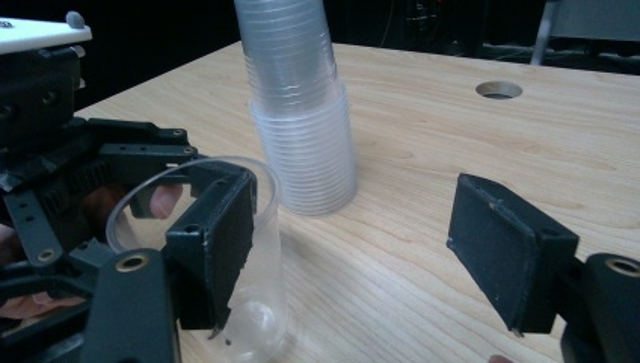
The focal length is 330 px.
Point to any cup, then give the depth in cm.
x=264, y=303, 16.4 centimetres
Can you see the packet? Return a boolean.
false
